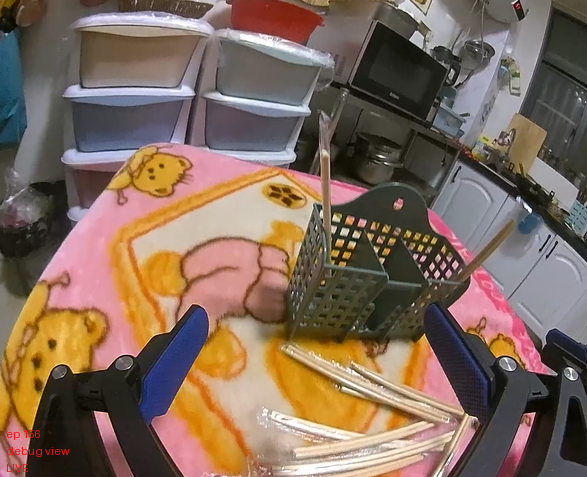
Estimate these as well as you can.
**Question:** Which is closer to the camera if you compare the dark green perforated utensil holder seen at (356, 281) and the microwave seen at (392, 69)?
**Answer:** the dark green perforated utensil holder

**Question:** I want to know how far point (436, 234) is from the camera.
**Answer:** roughly 28.7 cm

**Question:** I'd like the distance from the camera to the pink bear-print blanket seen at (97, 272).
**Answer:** roughly 24.2 cm

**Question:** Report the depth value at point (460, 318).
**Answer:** roughly 34.8 cm

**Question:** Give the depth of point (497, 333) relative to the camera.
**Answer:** roughly 34.4 cm

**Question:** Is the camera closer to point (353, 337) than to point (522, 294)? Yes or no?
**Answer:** yes

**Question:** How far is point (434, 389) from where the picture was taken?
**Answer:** roughly 24.1 cm

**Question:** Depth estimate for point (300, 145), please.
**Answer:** roughly 104.1 cm

